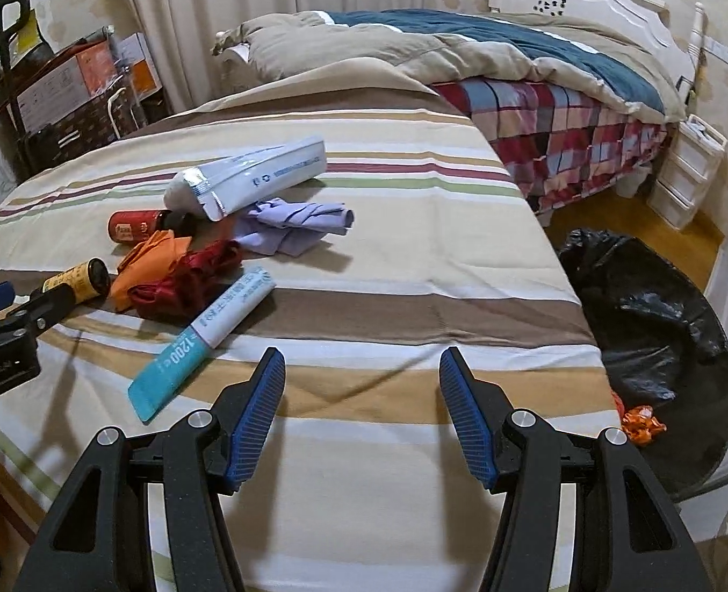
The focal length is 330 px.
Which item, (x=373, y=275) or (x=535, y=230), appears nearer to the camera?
(x=373, y=275)

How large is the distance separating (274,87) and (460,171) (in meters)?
0.25

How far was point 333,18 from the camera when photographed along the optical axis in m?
0.81

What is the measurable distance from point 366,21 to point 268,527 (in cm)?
119.3

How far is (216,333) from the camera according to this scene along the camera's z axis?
0.14 m

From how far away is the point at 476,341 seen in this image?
0.14 meters

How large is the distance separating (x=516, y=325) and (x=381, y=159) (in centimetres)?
16.6

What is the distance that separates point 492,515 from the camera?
9.6cm

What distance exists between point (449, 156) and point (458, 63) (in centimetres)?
30.8

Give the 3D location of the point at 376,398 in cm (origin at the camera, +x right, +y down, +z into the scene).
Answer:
(0.5, 4.1, 12.9)

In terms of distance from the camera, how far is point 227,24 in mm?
1253

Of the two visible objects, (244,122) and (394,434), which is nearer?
(394,434)

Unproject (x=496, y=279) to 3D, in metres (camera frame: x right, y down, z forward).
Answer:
(0.069, -0.008, 0.164)

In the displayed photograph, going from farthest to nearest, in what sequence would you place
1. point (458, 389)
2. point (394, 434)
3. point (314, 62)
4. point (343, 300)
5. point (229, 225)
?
point (314, 62)
point (229, 225)
point (343, 300)
point (394, 434)
point (458, 389)

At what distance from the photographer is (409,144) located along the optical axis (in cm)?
25.8

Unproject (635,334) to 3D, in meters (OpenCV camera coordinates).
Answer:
(0.308, 0.051, 0.283)

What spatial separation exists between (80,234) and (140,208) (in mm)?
69

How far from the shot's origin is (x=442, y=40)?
39.7 centimetres

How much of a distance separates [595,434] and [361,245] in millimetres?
155

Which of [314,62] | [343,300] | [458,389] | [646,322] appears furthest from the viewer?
[314,62]

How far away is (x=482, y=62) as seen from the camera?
416 mm

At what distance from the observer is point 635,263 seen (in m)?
0.27

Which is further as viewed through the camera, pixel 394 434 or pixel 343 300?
pixel 343 300
